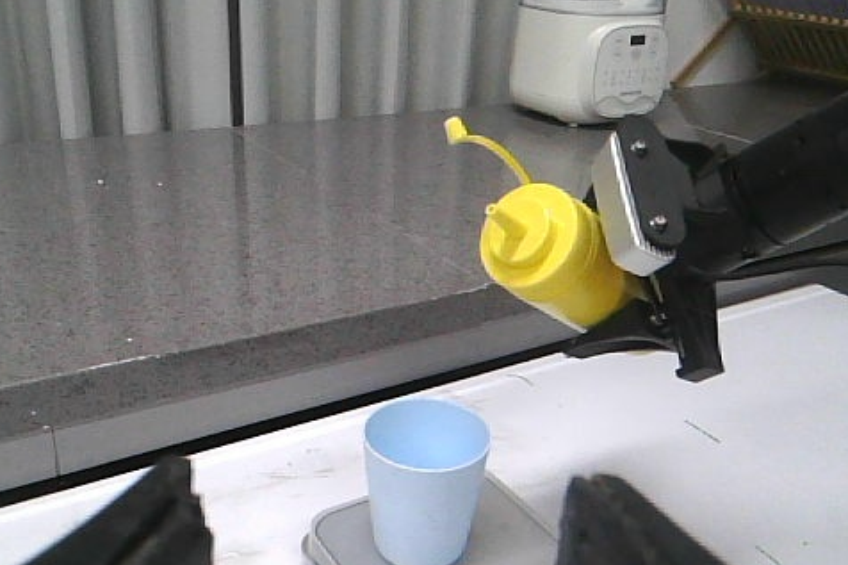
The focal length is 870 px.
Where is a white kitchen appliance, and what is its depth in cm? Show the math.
Location: (590, 43)
Endpoints: (517, 27), (663, 32)
Apparent size = sqrt((663 - 517)^2 + (32 - 27)^2) = 146 px
True size: about 21.8 cm
Distance from the camera = focal length * true size / apparent size = 870 * 21.8 / 146 = 129.9 cm
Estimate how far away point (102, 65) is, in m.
1.168
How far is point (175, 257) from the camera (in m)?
0.806
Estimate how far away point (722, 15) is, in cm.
168.2
